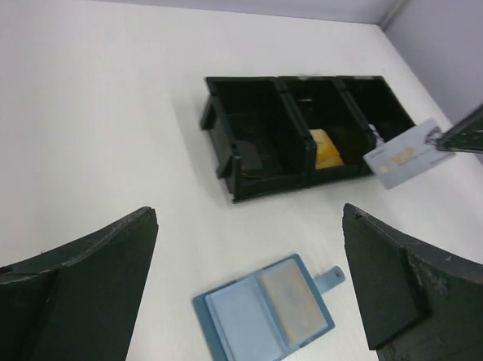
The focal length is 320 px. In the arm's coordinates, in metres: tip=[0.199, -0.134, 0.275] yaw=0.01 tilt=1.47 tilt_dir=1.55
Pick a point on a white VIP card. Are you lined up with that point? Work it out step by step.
White VIP card: pixel (403, 158)
Where the gripper would land, going straight down: (178, 312)
Offset right in the picture ~ 0.234 m
Offset up in the picture ~ 0.165 m
Picture right, in the arm's axes = (cos(yaw), sin(yaw)) = (cos(0.01), sin(0.01)) = (1.000, 0.010)
Picture up, in the arm's axes = (-sin(yaw), cos(yaw)) = (-0.010, 1.000)
Move = offset right * picture right + offset up * picture up = 0.234 * (1.000, 0.010) + 0.165 * (-0.010, 1.000) = (0.232, 0.167) m
Goal = tip + move = (0.199, -0.134) + (0.232, 0.167) = (0.431, 0.033) m
Distance to move = sqrt(0.232**2 + 0.167**2) = 0.286 m
Lined up (within 0.02 m)? 0.286 >= 0.02, so no
